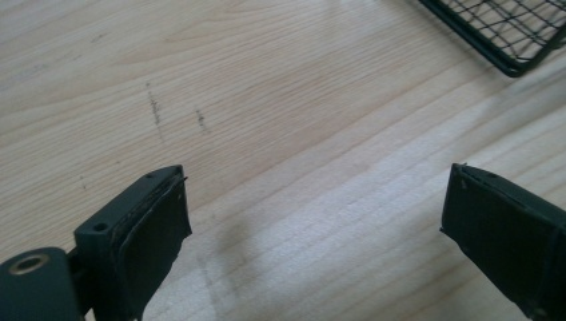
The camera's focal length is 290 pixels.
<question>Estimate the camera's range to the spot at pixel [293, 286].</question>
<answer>around 109 mm</answer>
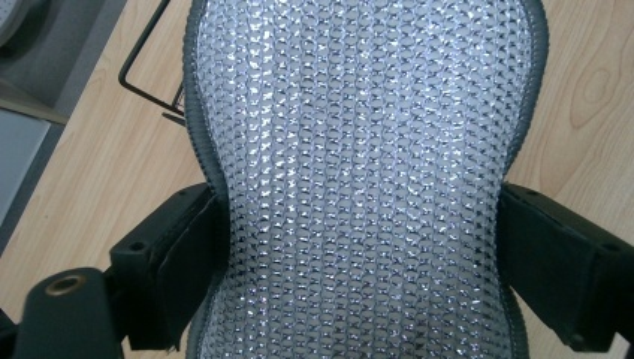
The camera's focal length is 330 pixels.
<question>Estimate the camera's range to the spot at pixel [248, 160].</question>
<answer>around 79 mm</answer>
